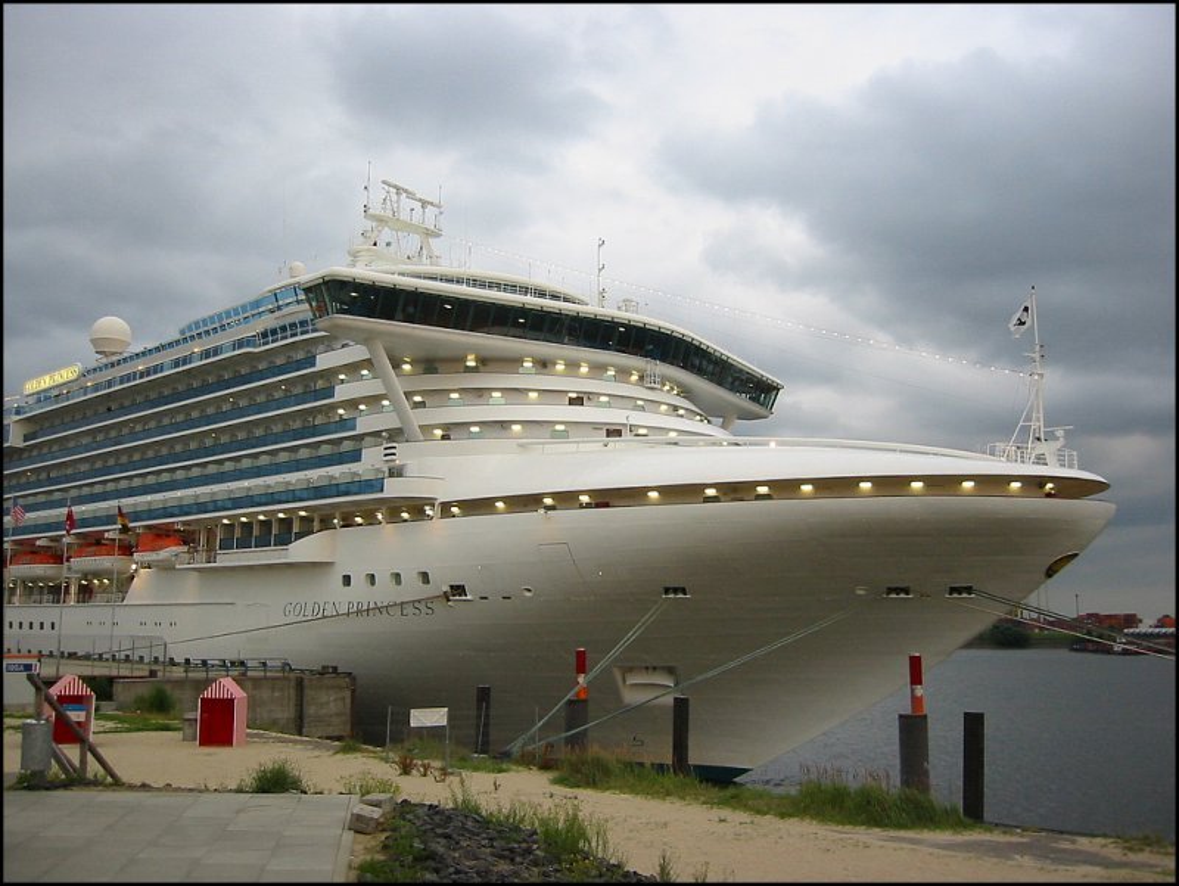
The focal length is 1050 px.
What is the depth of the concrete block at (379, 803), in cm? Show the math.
Opposite edges: (362, 796), (393, 807)
Actual size ≈ 35.4 cm
Apparent size = √((393 - 362)² + (807 - 796)²) = 33 px
Depth = focal length · actual size / apparent size = 1050 · 35.4 / 33 = 1126.4 cm
